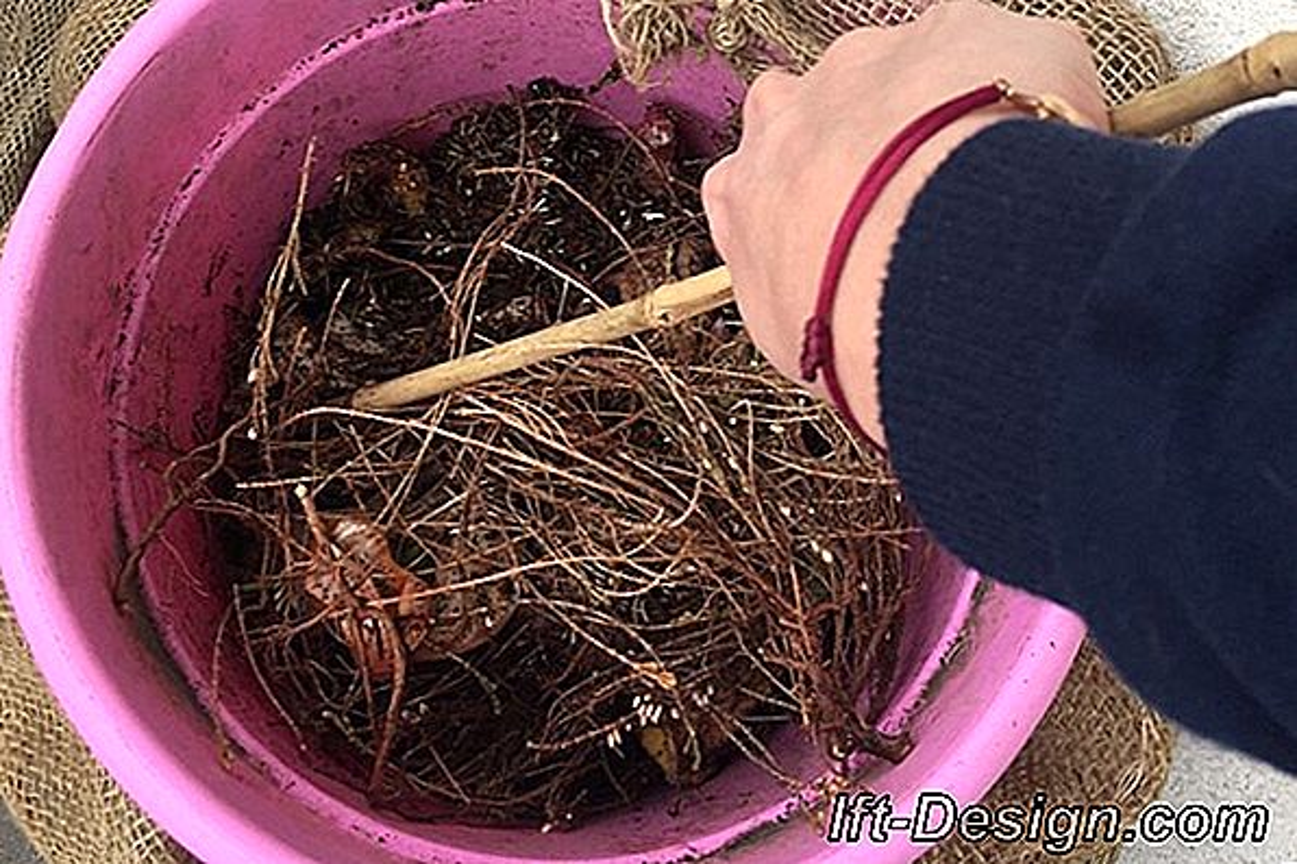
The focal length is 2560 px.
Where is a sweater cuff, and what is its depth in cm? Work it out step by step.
Location: (997, 327)
Opposite edges: (949, 549), (1041, 122)
Size in pixels = √((1041 − 949)² + (549 − 122)²) = 437 px
Actual size ≈ 8.3 cm
Depth = focal length × actual size ÷ size in pixels = 2560 × 8.3 ÷ 437 = 48.6 cm
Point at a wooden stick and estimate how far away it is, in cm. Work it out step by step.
Location: (558, 342)
Opposite edges: (353, 403), (727, 286)
Size in pixels = √((727 − 353)² + (403 − 286)²) = 392 px
Actual size ≈ 10.3 cm
Depth = focal length × actual size ÷ size in pixels = 2560 × 10.3 ÷ 392 = 67.3 cm
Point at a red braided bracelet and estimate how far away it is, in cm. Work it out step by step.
Location: (867, 203)
Opposite edges: (801, 377), (997, 81)
Size in pixels = √((997 − 801)² + (377 − 81)²) = 355 px
Actual size ≈ 7.1 cm
Depth = focal length × actual size ÷ size in pixels = 2560 × 7.1 ÷ 355 = 51.2 cm
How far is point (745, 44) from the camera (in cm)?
68.7
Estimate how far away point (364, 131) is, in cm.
76.8
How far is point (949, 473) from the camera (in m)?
0.501
